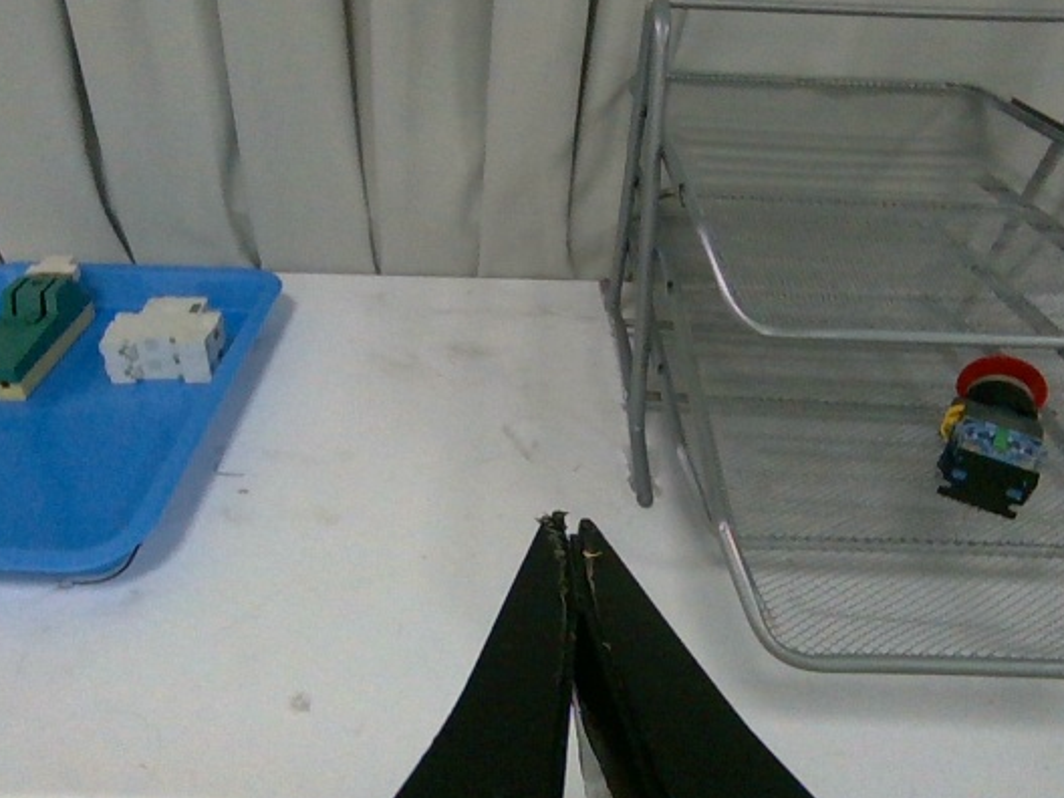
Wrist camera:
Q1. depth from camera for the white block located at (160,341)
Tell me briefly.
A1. 56.4 centimetres.

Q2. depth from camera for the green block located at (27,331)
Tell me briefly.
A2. 58.8 centimetres.

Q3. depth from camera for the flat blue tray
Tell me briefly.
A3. 50.9 centimetres.

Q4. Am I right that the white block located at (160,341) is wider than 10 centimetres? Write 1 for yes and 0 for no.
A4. 0

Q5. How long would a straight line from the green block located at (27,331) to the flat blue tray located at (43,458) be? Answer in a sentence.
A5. My estimate is 12.6 centimetres.

